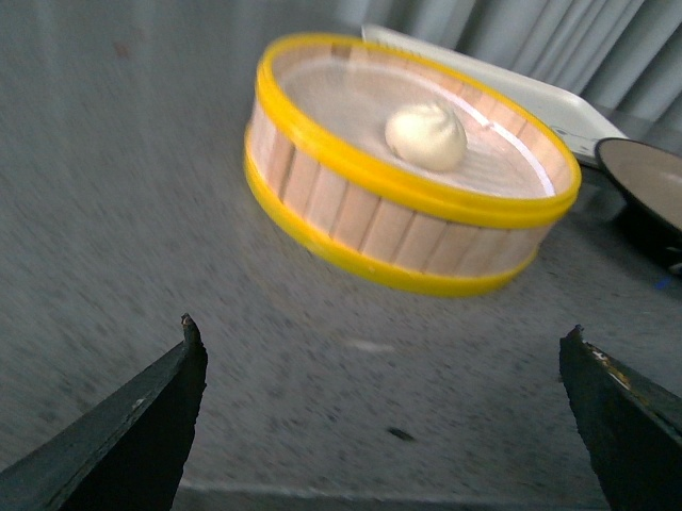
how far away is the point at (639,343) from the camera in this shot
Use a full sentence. The point at (639,343) appears at a camera distance of 0.269 m.
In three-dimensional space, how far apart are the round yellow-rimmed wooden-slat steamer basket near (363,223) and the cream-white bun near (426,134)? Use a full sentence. A straight line from the round yellow-rimmed wooden-slat steamer basket near (363,223) to the cream-white bun near (426,134) would be 0.097 m long.
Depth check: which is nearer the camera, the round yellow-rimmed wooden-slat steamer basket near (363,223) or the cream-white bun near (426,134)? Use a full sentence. Comparing how far the round yellow-rimmed wooden-slat steamer basket near (363,223) and the cream-white bun near (426,134) are from the camera, the nearer is the round yellow-rimmed wooden-slat steamer basket.
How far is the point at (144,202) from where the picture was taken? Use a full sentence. From the lens, the point at (144,202) is about 0.223 m away.
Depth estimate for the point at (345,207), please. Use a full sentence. Measured from the camera, the point at (345,207) is 0.213 m away.
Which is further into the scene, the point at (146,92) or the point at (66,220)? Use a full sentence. Of the point at (146,92) and the point at (66,220), the one sitting further away is the point at (146,92).
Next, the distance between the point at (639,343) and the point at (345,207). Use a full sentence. The distance separating the point at (639,343) and the point at (345,207) is roughly 0.212 m.
